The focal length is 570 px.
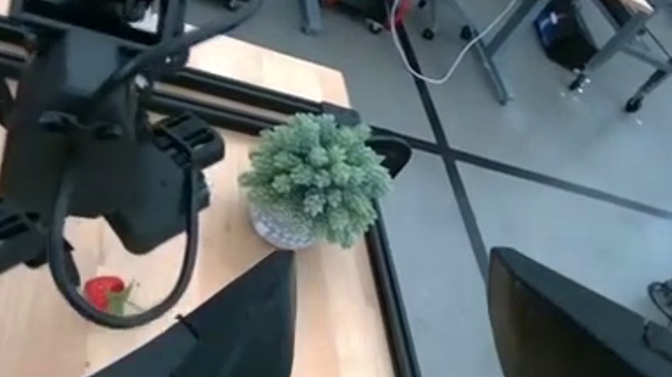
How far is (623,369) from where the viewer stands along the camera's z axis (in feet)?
0.207

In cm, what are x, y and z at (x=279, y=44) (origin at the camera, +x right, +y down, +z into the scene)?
(-24.2, -62.2, 243.6)

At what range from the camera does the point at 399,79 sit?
2742 millimetres

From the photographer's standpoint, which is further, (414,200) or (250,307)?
(414,200)

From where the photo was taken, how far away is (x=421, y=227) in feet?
7.021

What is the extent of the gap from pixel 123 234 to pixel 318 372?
293 millimetres

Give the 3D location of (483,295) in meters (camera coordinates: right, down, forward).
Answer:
(0.538, 0.389, 2.074)

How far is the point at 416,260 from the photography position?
6.606ft

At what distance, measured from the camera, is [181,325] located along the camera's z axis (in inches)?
2.91

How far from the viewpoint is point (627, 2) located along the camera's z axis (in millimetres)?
2714

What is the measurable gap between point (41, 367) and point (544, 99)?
3.390m

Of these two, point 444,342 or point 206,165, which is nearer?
point 206,165

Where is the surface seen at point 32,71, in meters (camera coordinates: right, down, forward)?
(-0.146, -0.057, 0.270)

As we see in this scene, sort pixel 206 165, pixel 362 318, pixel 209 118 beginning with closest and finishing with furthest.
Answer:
pixel 206 165 < pixel 362 318 < pixel 209 118

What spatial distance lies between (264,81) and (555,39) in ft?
11.334

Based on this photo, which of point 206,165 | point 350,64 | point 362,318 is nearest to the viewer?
point 206,165

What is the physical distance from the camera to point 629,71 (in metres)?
4.450

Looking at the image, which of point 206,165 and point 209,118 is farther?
point 209,118

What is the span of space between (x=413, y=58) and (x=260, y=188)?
251.0cm

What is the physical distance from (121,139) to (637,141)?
3986 mm

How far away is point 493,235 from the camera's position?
2.320m

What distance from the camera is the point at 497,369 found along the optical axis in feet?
6.178

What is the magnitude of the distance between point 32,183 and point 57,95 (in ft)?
0.161
